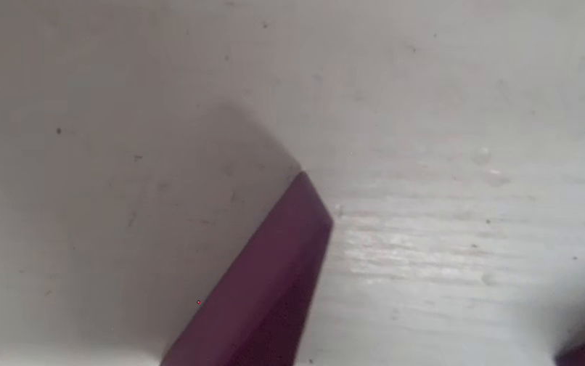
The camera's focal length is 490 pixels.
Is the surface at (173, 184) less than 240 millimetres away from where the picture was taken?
yep
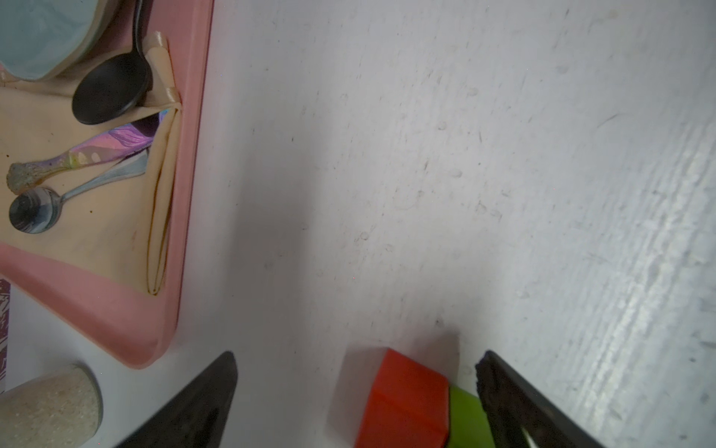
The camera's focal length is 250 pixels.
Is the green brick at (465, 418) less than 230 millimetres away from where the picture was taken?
yep
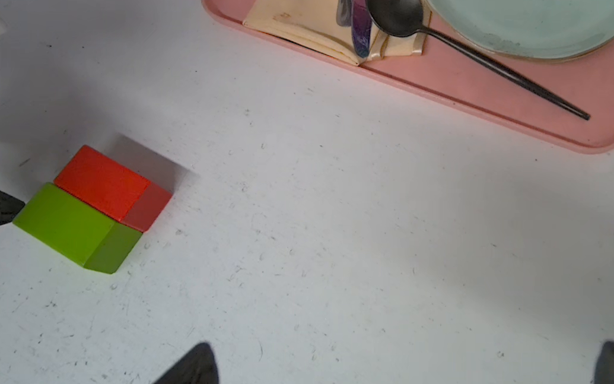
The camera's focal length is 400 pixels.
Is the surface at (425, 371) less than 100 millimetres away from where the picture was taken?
nope
